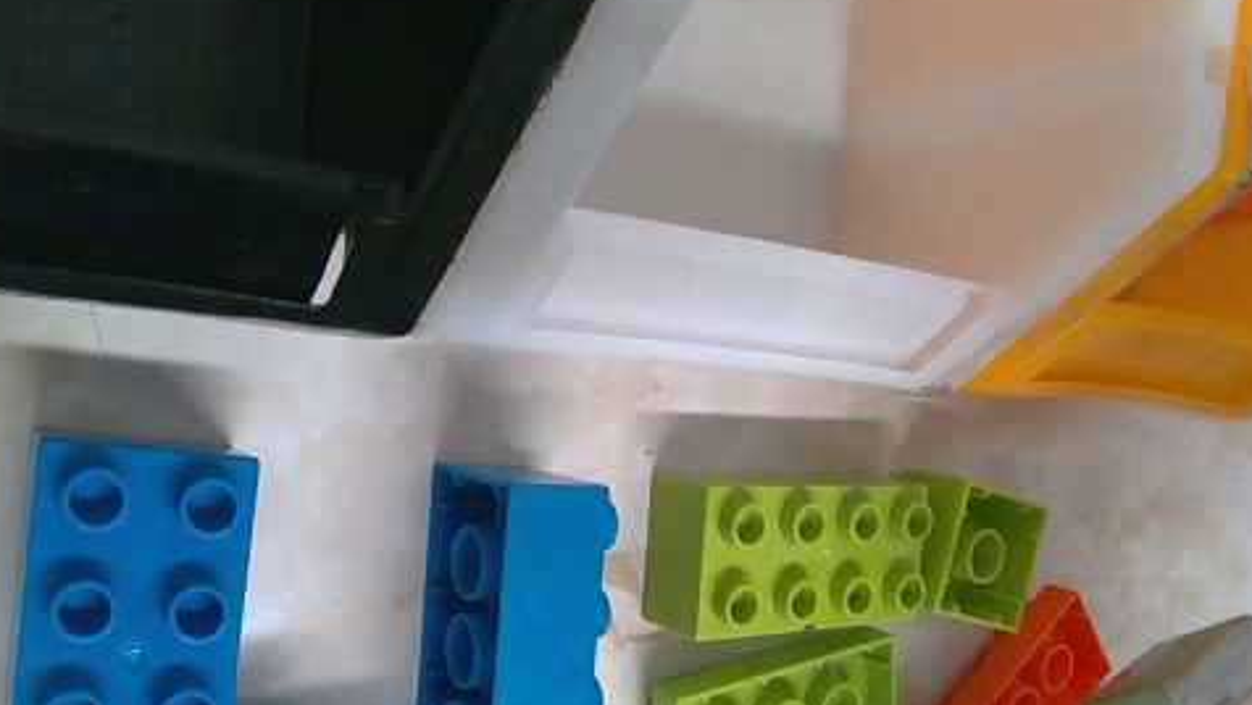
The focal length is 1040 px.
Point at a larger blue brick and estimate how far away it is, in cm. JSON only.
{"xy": [140, 532], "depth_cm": 15.2}
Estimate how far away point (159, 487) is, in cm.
15.3
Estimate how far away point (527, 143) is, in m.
0.129
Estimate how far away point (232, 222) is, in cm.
13.4
